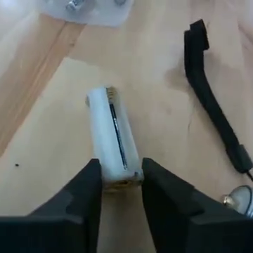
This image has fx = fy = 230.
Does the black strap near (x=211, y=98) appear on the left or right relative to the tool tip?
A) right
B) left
A
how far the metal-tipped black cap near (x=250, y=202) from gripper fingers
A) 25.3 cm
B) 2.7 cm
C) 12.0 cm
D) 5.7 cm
D
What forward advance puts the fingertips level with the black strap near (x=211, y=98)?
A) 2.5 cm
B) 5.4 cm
B
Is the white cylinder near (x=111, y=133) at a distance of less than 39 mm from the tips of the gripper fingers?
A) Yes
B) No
A
